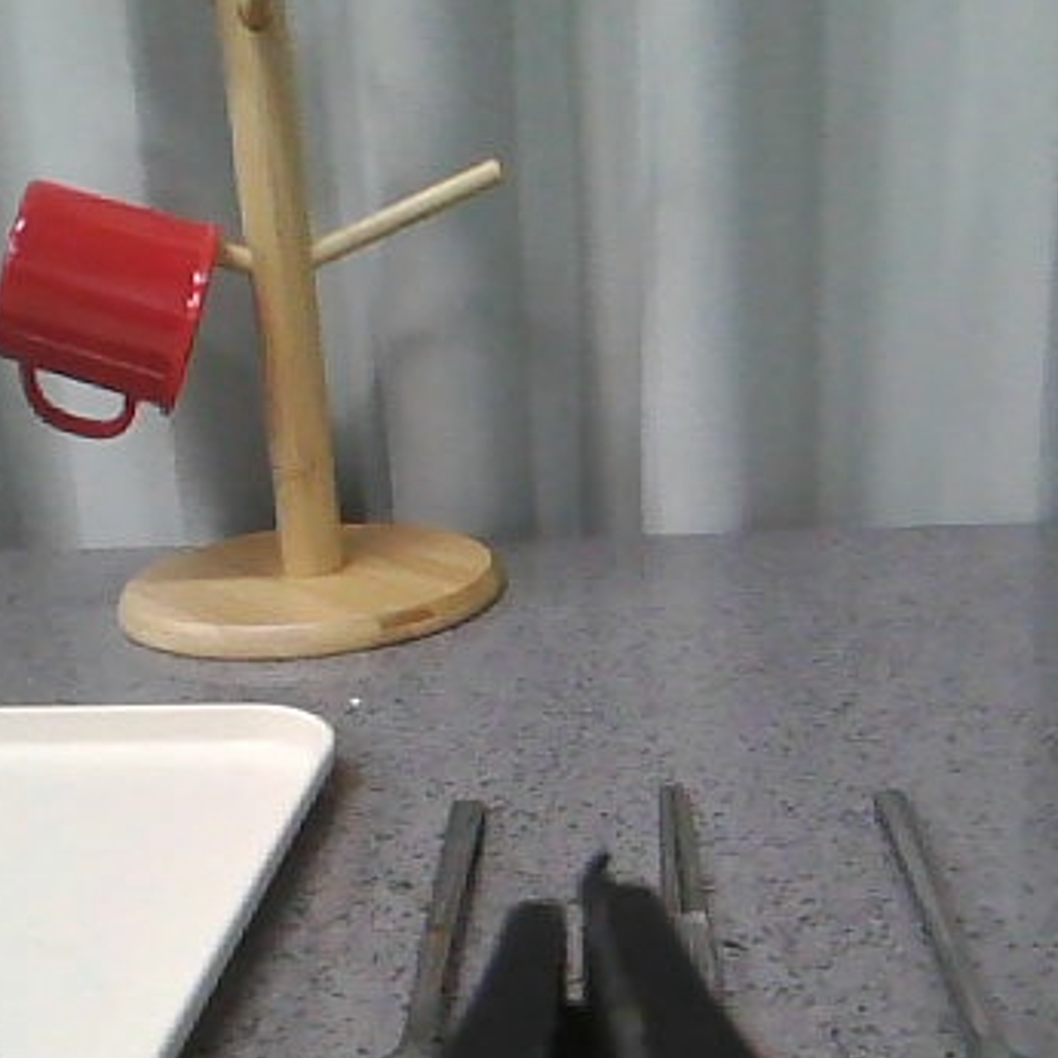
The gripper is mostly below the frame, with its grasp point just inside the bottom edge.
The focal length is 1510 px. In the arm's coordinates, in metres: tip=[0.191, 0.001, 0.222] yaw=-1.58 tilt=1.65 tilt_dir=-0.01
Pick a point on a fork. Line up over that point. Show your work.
Fork: at (415, 1004)
Spot straight below the gripper: below the picture
Offset right in the picture ≈ -0.043 m
Offset up in the picture ≈ 0.181 m
Picture right, in the arm's axes = (cos(yaw), sin(yaw)) = (cos(-1.58), sin(-1.58)) = (-0.009, -1.000)
Picture up, in the arm's axes = (-sin(yaw), cos(yaw)) = (1.000, -0.009)
Move = offset right × picture right + offset up × picture up = -0.043 × (-0.009, -1.000) + 0.181 × (1.000, -0.009) = (0.181, 0.041) m
Target = tip + move = (0.191, 0.001) + (0.181, 0.041) = (0.372, 0.042) m
Length of the move = √(0.181² + 0.041²) = 0.186 m
Lined up before moving (within 0.02 m)? 0.186 ≥ 0.02, so no
